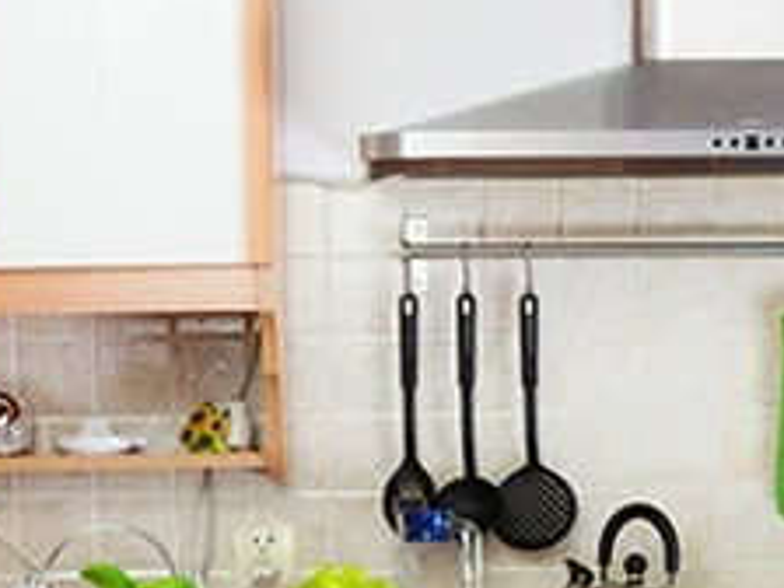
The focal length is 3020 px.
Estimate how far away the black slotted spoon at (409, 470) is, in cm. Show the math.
Opposite edges: (417, 296), (397, 533)
Real size across the view ≈ 35.0 cm
Apparent size = √((417 - 397)² + (533 - 296)²) = 238 px
Distance from the camera = focal length × real size / apparent size = 3020 × 35.0 / 238 = 444.1 cm
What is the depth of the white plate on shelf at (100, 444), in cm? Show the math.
Opposite edges: (55, 445), (145, 443)
Real size across the view ≈ 13.1 cm
Apparent size = √((145 - 55)² + (445 - 443)²) = 90 px
Distance from the camera = focal length × real size / apparent size = 3020 × 13.1 / 90 = 439.6 cm
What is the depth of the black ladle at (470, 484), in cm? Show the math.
Opposite edges: (464, 278), (464, 520)
Real size across the view ≈ 35.7 cm
Apparent size = 520 - 278 = 242 px
Distance from the camera = focal length × real size / apparent size = 3020 × 35.7 / 242 = 445.5 cm
